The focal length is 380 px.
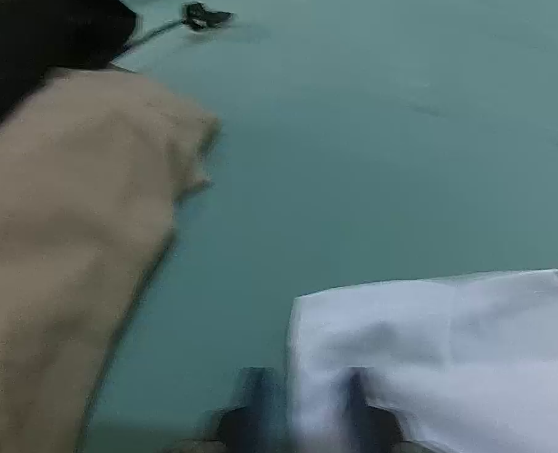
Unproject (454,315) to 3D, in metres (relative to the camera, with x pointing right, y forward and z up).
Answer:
(0.062, 0.122, -0.030)

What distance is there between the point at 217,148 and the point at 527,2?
0.536 meters

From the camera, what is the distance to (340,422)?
0.104 m

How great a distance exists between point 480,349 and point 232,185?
0.121 metres

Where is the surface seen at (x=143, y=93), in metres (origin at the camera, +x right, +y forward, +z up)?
(-0.053, 0.136, 0.053)

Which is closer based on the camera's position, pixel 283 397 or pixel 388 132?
pixel 283 397

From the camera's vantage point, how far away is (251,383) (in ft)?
0.346

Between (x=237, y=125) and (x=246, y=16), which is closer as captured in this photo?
(x=237, y=125)

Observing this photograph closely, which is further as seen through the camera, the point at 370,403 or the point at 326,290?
the point at 326,290

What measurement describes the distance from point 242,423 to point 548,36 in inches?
18.77

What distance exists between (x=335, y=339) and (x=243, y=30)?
0.250 metres

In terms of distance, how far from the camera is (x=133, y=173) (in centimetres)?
11.8

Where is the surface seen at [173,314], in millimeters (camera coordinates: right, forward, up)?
(-38, 131, -31)

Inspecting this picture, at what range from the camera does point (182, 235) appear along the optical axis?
152mm

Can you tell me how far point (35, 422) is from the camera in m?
0.080

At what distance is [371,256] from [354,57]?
0.534ft

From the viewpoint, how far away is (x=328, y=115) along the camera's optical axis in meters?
0.196

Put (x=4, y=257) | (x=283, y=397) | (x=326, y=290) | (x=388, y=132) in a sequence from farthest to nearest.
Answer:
(x=388, y=132) → (x=326, y=290) → (x=283, y=397) → (x=4, y=257)

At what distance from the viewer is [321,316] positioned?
4.95 inches

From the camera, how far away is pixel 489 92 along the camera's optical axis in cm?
21.9

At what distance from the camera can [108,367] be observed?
119 millimetres

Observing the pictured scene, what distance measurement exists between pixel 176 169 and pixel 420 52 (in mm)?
208

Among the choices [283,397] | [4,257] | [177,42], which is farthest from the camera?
[177,42]
